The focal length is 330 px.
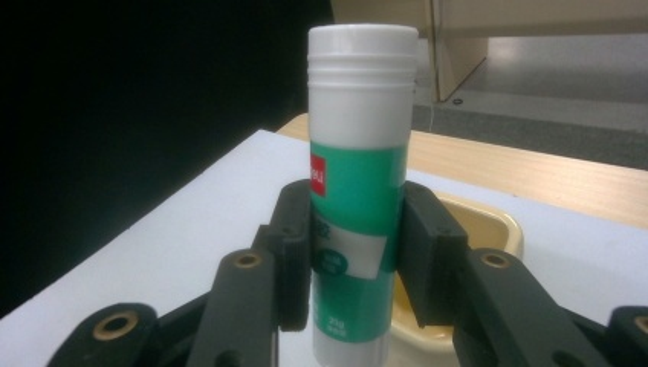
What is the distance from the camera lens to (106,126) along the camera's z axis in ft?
1.72

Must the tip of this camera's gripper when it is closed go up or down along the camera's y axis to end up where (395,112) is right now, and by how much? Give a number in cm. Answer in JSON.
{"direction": "up", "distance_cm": 2.3}

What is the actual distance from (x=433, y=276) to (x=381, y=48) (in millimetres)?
51

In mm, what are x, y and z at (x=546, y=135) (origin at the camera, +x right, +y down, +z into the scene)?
(920, -198, 1362)

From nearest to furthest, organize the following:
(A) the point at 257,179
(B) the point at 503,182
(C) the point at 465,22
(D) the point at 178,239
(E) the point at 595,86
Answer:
(B) the point at 503,182, (D) the point at 178,239, (A) the point at 257,179, (C) the point at 465,22, (E) the point at 595,86

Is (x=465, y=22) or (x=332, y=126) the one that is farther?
(x=465, y=22)

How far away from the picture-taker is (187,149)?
634mm

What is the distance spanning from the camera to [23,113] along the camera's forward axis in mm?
450

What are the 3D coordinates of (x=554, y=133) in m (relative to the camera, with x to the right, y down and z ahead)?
(0.946, -0.204, 1.354)

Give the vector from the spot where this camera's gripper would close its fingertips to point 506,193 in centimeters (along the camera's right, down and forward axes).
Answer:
(18.0, 0.4, 22.9)

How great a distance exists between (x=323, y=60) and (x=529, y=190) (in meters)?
0.34

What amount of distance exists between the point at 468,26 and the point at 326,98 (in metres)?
1.58

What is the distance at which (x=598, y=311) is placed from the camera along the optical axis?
22.0 centimetres

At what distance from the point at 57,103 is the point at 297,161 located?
0.36 metres

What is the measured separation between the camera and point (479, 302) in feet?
0.20

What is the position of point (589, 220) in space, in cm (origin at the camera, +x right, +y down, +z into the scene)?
(21.8, 3.1, 27.1)

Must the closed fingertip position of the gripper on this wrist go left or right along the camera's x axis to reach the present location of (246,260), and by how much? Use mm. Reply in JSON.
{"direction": "left", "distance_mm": 25}

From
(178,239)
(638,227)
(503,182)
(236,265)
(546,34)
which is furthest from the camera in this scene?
(546,34)

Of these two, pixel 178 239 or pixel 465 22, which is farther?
pixel 465 22

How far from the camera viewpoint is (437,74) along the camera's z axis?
1.61m

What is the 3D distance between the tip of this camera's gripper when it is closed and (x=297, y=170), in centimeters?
33.3

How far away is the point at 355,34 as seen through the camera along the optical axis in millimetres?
70

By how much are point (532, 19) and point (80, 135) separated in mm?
1502

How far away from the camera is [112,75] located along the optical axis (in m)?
0.52

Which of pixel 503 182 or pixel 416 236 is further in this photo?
pixel 503 182

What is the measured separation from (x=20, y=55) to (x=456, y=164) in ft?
1.89

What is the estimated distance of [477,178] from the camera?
0.37 meters
